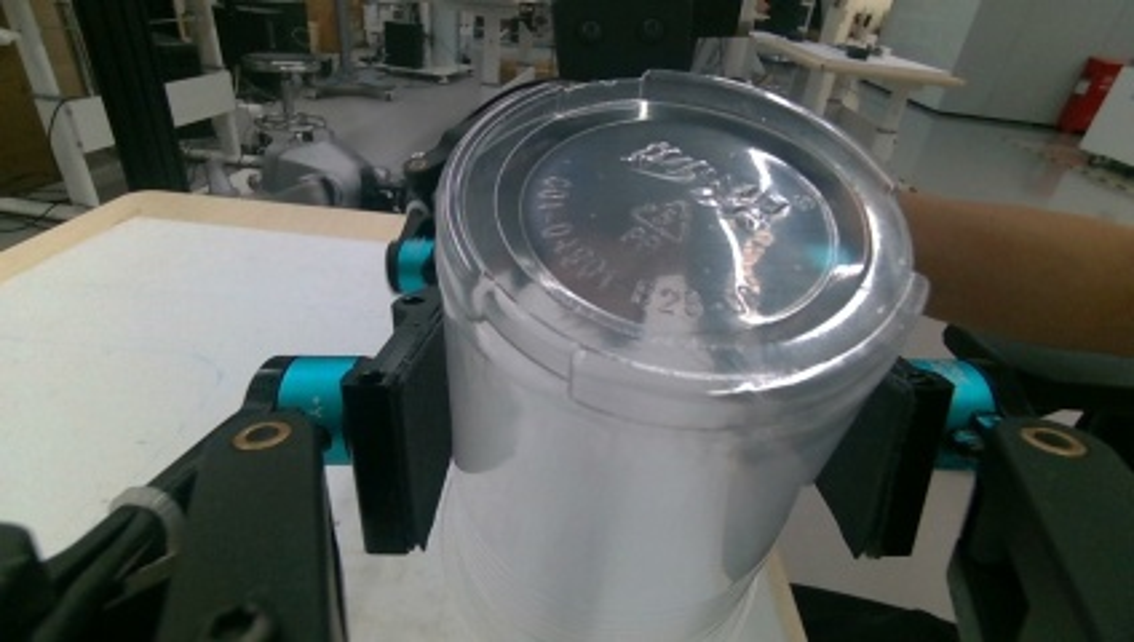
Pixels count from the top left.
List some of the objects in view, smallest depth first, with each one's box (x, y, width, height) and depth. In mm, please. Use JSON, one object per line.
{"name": "white desk", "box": [0, 193, 802, 449], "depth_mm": 379}
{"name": "gray stool", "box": [241, 51, 85, 80], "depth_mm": 2588}
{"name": "red bin", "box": [1056, 56, 67, 78], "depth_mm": 4365}

